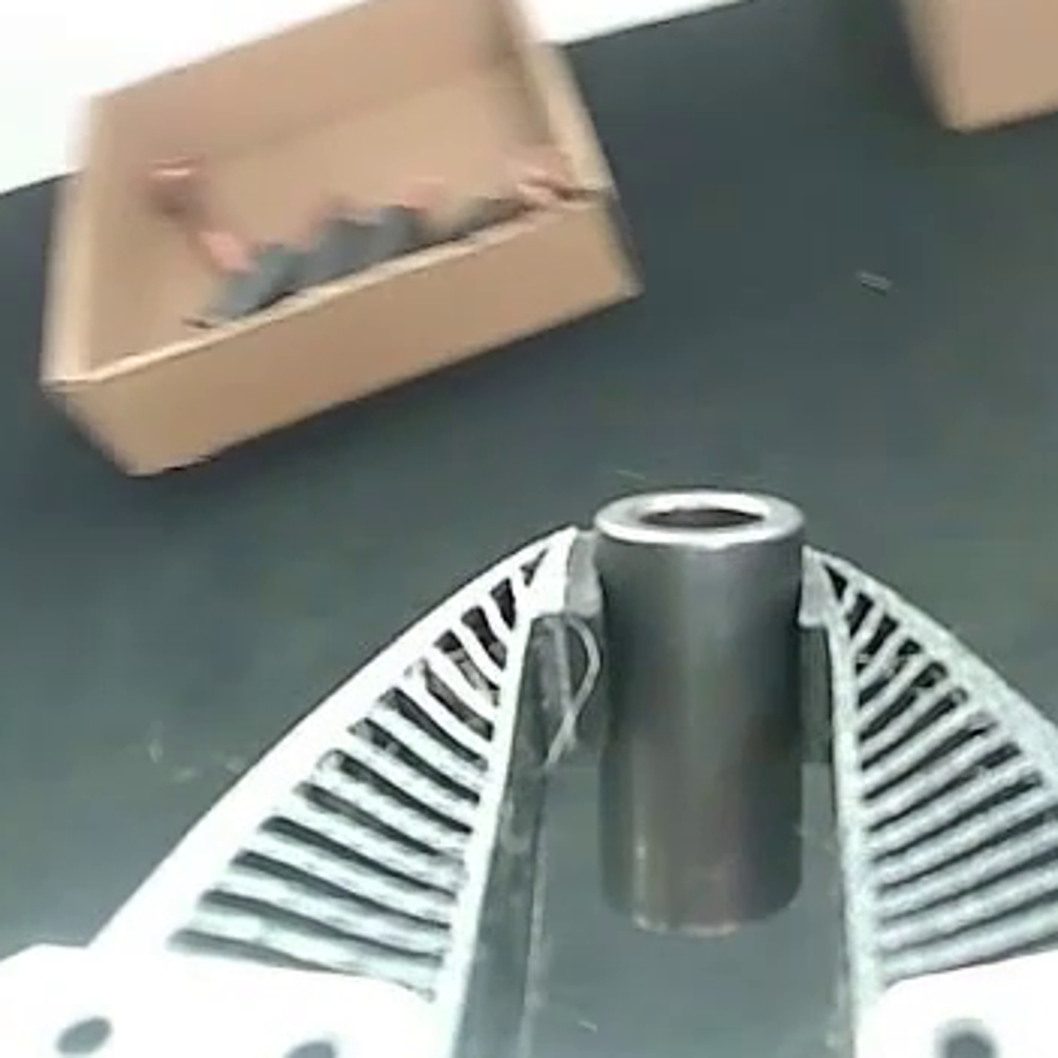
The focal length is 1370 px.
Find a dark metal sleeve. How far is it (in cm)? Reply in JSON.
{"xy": [697, 709], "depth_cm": 12.4}
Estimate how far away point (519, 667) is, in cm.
11.3
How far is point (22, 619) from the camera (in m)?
0.399
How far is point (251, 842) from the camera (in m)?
0.091
